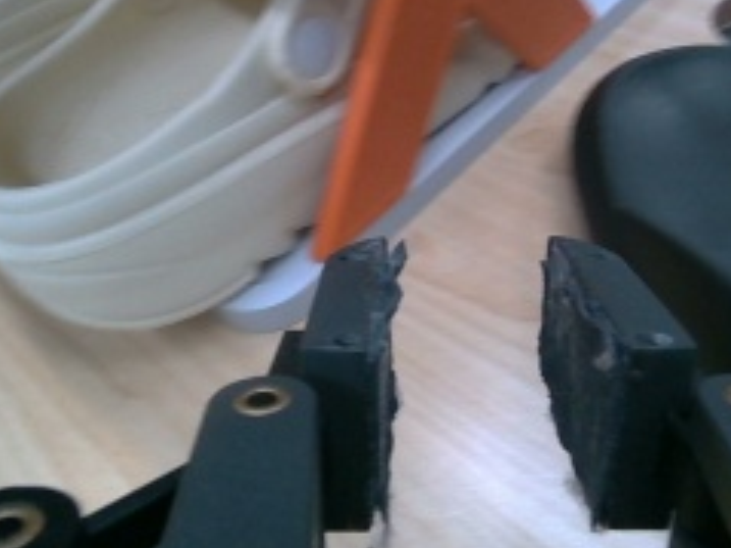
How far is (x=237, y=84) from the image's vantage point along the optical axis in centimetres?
17.3

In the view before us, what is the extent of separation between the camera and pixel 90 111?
216 mm

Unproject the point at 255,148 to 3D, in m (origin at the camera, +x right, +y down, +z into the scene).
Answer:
(-0.029, -0.034, 0.182)

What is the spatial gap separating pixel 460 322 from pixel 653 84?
9.6 centimetres

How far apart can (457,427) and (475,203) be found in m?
0.079

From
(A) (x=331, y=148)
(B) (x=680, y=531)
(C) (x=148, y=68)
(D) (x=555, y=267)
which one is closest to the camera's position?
(B) (x=680, y=531)

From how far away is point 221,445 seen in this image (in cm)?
6.6

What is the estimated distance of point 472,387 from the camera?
18.4 centimetres

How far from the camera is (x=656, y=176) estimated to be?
0.178 m

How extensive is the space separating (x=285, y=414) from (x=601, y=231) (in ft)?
0.452

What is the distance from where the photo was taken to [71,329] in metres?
0.229

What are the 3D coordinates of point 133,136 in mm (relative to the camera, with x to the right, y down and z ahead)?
(-72, -43, 213)

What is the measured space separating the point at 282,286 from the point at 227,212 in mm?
31

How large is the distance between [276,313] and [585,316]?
0.432 ft

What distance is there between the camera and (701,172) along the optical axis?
6.92 inches

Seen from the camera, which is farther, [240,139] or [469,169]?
[469,169]

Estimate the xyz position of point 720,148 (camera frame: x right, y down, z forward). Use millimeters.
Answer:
(100, -35, 180)

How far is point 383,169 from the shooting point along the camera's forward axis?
19.9 cm

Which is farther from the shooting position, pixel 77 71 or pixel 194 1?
pixel 194 1

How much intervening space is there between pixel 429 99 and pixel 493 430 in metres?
0.098

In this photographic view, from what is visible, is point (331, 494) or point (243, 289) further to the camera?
point (243, 289)

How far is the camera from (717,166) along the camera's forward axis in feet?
0.577

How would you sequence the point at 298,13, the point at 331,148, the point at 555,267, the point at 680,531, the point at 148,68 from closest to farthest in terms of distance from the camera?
1. the point at 680,531
2. the point at 555,267
3. the point at 298,13
4. the point at 331,148
5. the point at 148,68
